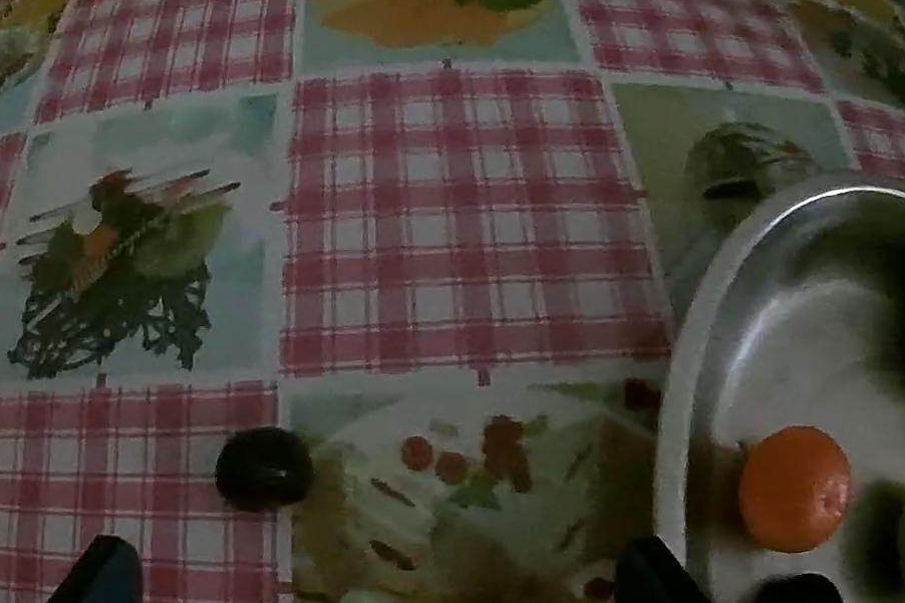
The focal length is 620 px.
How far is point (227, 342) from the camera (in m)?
0.193
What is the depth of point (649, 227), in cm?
19.5
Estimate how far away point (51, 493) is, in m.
0.181
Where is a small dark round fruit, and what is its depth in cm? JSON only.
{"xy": [262, 473], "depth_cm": 16.1}
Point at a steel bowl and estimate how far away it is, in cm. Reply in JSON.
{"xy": [803, 314], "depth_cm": 17.8}
